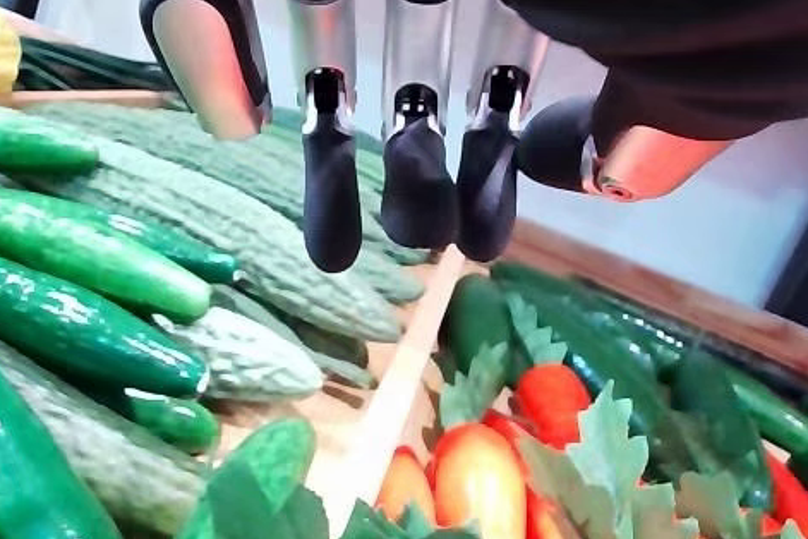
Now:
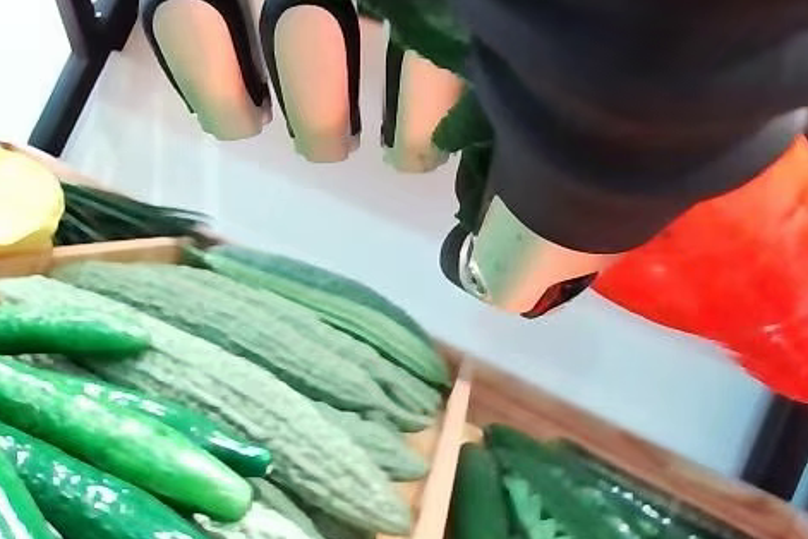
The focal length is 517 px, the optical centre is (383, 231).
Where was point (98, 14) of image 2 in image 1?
out of view
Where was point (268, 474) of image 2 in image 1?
[237, 282]
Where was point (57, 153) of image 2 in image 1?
[30, 14]
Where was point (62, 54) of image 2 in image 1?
out of view
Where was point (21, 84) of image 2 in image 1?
out of view
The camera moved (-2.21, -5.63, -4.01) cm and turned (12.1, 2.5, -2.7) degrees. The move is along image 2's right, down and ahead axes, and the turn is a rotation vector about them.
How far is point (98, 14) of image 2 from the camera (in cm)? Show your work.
Same point in image 1: out of view, so can't triangulate
Depth ≈ 90.7 cm
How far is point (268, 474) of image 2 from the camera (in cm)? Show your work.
Same point in image 1: (237, 282)
Lens distortion: small
Corrected for the turn = (237, 282) rotated by (-12.1, -2.5, 2.7) degrees = (200, 390)
Parallax in y = 390 − 474 = -84 px
Pixels from centre = 390 − 231 = 159 px
Depth = (focal length × move down − pixels from centre × move ahead) ÷ parallax = (517 × (-5.63) − 159 × (-4.01)) ÷ (-84) = (-2910.71 − (-637.59)) ÷ (-84) = -2273.12 ÷ (-84) = 27.1 cm
